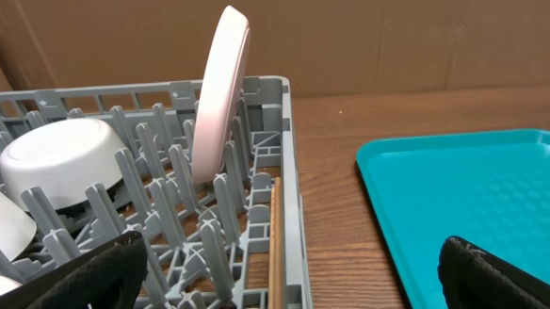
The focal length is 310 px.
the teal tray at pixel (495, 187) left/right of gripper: right
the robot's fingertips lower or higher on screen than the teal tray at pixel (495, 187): lower
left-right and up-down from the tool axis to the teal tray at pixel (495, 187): 23.4 cm to the right, then 13.2 cm down
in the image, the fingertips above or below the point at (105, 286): above
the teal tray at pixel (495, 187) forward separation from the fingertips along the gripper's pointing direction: 22.2 cm
